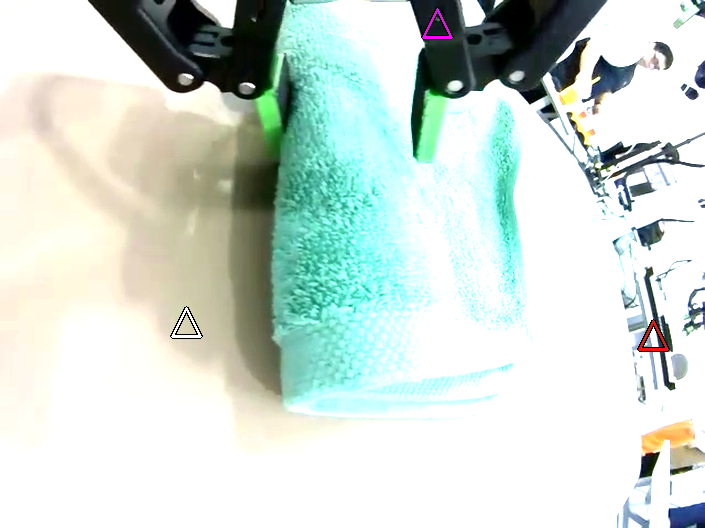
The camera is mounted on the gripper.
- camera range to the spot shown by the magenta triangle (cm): 8
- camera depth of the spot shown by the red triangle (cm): 118
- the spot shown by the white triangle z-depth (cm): 11
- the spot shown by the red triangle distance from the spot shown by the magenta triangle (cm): 162
